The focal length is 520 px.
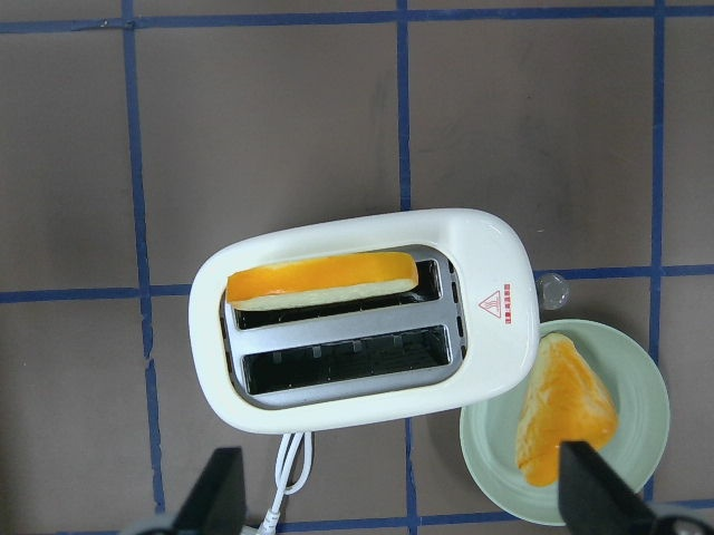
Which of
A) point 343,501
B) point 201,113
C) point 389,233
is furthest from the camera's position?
point 343,501

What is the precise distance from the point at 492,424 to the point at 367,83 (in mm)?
344

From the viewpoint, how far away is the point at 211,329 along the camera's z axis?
0.32 meters

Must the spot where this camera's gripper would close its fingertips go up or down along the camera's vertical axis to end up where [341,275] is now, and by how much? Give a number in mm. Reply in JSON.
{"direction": "up", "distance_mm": 54}

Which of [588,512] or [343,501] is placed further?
[343,501]

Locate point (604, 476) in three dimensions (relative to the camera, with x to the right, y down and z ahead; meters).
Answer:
(0.058, 0.051, 0.123)

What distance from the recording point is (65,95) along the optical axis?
46.0 centimetres

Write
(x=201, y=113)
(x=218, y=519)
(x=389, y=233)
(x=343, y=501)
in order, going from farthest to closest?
1. (x=343, y=501)
2. (x=201, y=113)
3. (x=389, y=233)
4. (x=218, y=519)

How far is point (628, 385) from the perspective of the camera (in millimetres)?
498

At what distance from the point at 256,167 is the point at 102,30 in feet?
0.59

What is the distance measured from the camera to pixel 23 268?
474 millimetres

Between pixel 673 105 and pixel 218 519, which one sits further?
pixel 673 105

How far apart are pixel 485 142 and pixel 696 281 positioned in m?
0.25

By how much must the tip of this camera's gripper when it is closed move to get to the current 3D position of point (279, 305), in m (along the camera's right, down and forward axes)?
(-0.061, -0.035, 0.148)

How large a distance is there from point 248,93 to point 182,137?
0.07 metres

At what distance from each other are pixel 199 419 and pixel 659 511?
0.47 m

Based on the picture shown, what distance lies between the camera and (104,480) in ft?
1.64

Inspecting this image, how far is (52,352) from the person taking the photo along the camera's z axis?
1.589 feet

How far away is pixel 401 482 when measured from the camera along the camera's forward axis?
50.5 centimetres

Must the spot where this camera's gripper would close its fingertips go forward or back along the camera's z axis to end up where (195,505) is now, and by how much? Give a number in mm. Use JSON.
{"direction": "back", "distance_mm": 47}

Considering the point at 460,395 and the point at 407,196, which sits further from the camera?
the point at 407,196

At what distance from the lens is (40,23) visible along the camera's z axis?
1.486ft

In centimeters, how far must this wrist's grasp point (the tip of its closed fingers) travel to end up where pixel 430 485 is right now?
38.5

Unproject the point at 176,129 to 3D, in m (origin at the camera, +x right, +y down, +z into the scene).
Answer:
(-0.169, -0.122, 0.466)

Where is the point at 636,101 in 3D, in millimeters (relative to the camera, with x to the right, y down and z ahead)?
(254, -151, 479)

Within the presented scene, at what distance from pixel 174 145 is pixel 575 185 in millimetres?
372

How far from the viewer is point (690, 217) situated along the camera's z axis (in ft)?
1.61
